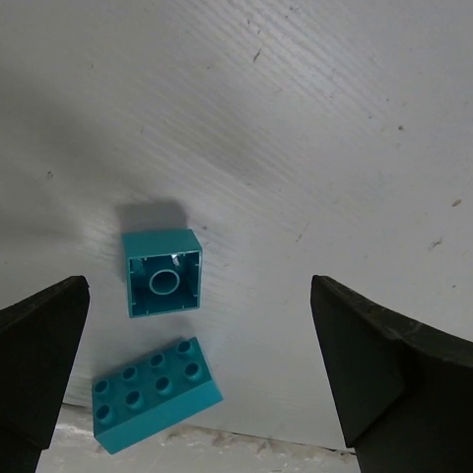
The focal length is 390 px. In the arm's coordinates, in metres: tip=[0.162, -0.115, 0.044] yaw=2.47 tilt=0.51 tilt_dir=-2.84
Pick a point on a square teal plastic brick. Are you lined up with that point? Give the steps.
Square teal plastic brick: pixel (162, 273)
Spot straight below the gripper: (185, 261)
Error right in the image ≈ -0.010 m
Error up in the image ≈ -0.007 m
Image right, in the arm's axes = (cos(yaw), sin(yaw)) = (cos(2.47), sin(2.47)) = (-0.783, 0.622)
Image up, in the arm's axes = (-sin(yaw), cos(yaw)) = (-0.622, -0.783)
Move = error right · image right + error up · image up = -0.010 · (-0.783, 0.622) + (-0.007) · (-0.622, -0.783) = (0.012, -0.001) m
Goal = tip + move = (0.162, -0.115) + (0.012, -0.001) = (0.174, -0.116) m
Distance to move = √(0.012² + (-0.001)²) = 0.012 m
Lined up (within 0.02 m)? 0.012 < 0.02, so yes
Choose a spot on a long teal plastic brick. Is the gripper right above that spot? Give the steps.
Long teal plastic brick: pixel (157, 393)
Spot straight below the gripper: (185, 261)
Error right in the image ≈ -0.019 m
Error up in the image ≈ -0.070 m
Image right, in the arm's axes = (cos(yaw), sin(yaw)) = (cos(2.47), sin(2.47)) = (-0.783, 0.622)
Image up, in the arm's axes = (-sin(yaw), cos(yaw)) = (-0.622, -0.783)
Move = error right · image right + error up · image up = -0.019 · (-0.783, 0.622) + (-0.070) · (-0.622, -0.783) = (0.058, 0.043) m
Goal = tip + move = (0.162, -0.115) + (0.058, 0.043) = (0.220, -0.072) m
Distance to move = √(0.058² + 0.043²) = 0.072 m
Lined up (within 0.02 m)? 0.072 ≥ 0.02, so no
